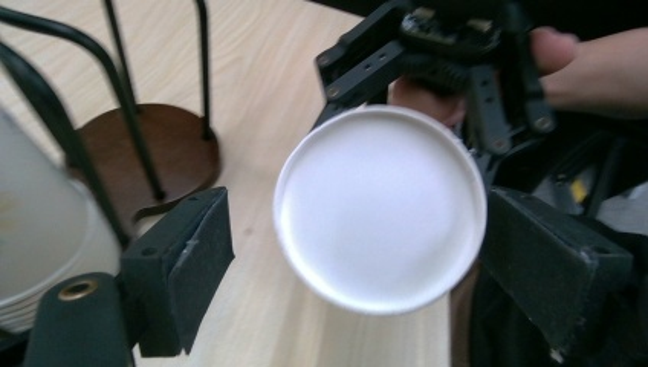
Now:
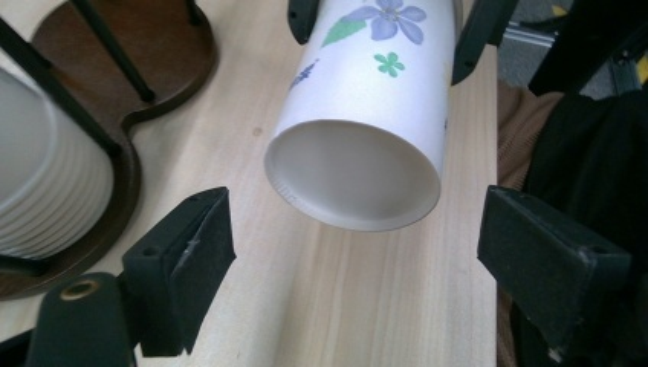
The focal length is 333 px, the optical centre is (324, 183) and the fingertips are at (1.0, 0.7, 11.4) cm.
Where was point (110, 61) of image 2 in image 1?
[133, 162]
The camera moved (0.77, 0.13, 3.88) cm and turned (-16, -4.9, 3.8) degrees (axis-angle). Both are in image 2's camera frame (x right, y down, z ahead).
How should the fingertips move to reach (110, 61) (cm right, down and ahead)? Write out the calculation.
Match in image 1: (133, 162)
Lens distortion: small
With the camera's turn undone = (133, 162) rotated by (16, 4.9, -3.8) degrees = (156, 80)
Parallax in x = 156 − 110 = 46 px
Pixels from centre = 156 − 324 = -168 px
Depth = (focal length × move right − pixels from centre × move ahead) / parallax = (333 × 0.77 − (-168) × 3.88) / 46 = (256.41 − (-651.84)) / 46 = 908.25 / 46 = 19.7 cm
Right of the camera ≈ -12.8 cm
Down from the camera ≈ -7.3 cm
From the fingertips = (right, down, depth) − fingertips = (-12.8, -7.3, 19.7) − (1.0, 0.7, 11.4) = (-13.8, -8.0, 8.3) cm
If I closed now, would that point be between the fingertips? no
